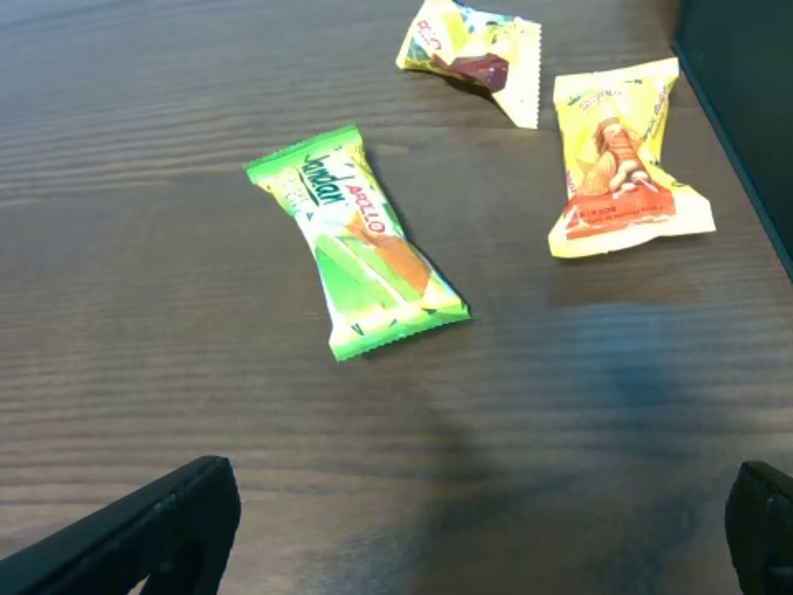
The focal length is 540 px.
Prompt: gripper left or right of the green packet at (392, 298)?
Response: right

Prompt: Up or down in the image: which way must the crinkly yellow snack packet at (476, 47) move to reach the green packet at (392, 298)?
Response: down

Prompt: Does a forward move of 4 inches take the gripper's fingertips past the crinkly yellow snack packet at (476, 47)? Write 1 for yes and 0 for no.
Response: 0

